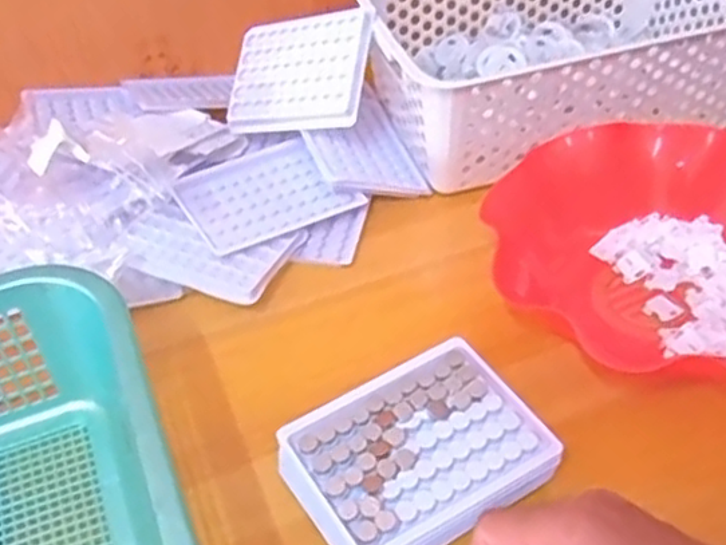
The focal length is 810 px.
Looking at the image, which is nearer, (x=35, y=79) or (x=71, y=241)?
(x=71, y=241)

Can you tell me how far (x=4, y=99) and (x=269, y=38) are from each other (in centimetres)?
24.8

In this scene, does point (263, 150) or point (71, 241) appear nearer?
point (71, 241)

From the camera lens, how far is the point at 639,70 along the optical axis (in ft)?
2.035

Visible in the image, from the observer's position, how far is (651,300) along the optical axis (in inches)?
22.39

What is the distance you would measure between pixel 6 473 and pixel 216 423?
5.31 inches

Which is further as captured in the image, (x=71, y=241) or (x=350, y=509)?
(x=71, y=241)

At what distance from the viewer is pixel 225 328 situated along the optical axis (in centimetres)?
56.9

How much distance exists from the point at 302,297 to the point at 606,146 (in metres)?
0.249

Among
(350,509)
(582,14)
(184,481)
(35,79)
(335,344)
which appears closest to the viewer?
(350,509)

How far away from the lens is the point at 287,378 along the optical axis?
1.763ft

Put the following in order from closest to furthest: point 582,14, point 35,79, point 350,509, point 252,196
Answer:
point 350,509, point 252,196, point 35,79, point 582,14

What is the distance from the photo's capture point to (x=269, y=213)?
62.4 centimetres

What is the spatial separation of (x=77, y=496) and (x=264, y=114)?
1.115 ft

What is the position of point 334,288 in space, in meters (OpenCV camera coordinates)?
(-0.021, 0.012, 0.592)

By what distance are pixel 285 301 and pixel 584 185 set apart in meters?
0.235

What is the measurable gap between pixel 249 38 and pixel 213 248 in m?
0.210

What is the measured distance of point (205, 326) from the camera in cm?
57.2

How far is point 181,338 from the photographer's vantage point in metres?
0.566

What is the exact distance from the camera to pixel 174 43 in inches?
29.59

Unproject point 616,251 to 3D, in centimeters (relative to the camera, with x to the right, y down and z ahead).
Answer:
(18.4, -1.5, 59.9)

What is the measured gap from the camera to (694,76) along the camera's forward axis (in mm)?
655

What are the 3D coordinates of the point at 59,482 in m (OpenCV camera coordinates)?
(-0.190, 0.131, 0.488)
